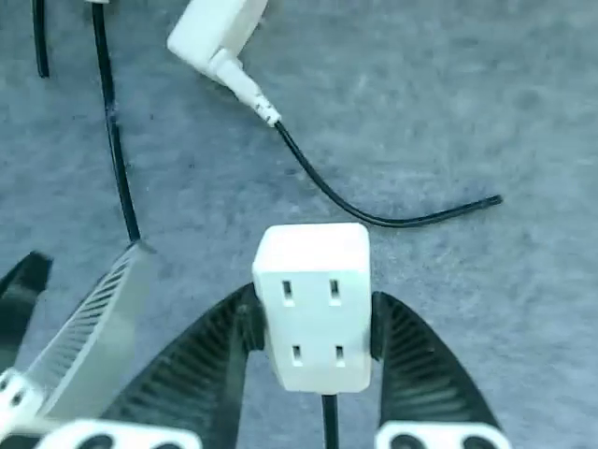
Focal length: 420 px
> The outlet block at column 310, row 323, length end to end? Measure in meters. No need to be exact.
Estimated 0.05 m.
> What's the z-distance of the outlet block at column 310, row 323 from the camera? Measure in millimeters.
Approximately 120 mm.
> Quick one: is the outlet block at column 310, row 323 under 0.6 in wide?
no
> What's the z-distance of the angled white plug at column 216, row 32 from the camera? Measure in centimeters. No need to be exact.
Roughly 20 cm.
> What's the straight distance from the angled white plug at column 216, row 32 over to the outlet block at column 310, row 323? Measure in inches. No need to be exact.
Straight line: 6 in.
